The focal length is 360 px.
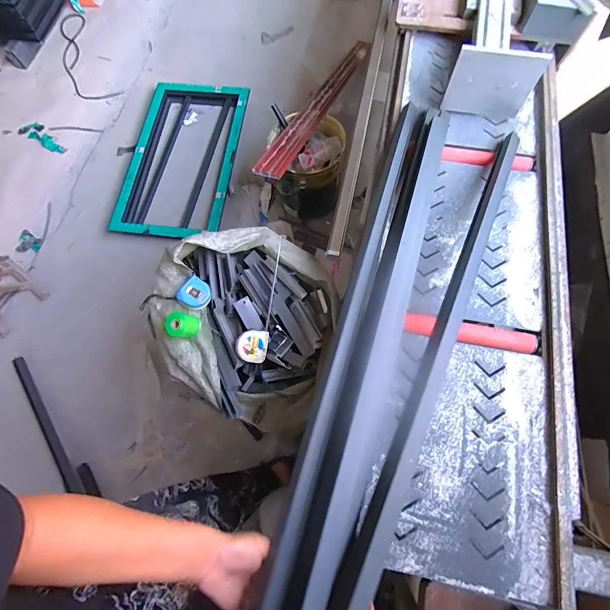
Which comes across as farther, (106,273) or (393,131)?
(106,273)

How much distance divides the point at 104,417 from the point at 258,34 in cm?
216.8

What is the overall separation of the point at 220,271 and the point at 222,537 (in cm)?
55.5

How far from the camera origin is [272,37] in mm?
2049

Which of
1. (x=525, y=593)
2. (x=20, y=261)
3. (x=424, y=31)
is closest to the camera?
(x=525, y=593)

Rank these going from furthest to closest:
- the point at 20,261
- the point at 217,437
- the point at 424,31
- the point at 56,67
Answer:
the point at 56,67 → the point at 20,261 → the point at 217,437 → the point at 424,31

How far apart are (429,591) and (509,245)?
0.673 m

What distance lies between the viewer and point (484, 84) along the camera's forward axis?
0.830m

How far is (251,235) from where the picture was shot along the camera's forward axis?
2.887 ft

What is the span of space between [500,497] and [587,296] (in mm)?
1029

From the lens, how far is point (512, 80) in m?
0.804

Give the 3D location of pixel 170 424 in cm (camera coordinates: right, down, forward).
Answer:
(-50.4, 44.6, 132.8)

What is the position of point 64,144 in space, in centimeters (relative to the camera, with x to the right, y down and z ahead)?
(-122.8, -81.7, 181.1)

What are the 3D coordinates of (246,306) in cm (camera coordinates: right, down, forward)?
(-12.8, 0.4, 78.3)

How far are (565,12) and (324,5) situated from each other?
1547mm

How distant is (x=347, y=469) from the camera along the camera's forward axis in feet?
1.539

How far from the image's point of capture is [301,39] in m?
2.018

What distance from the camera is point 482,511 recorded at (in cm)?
60.8

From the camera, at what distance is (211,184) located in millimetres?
1700

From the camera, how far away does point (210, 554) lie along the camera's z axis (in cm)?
42.6

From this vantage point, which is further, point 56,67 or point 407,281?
point 56,67

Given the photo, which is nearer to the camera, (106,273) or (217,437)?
(217,437)

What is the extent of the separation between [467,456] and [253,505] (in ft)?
2.189
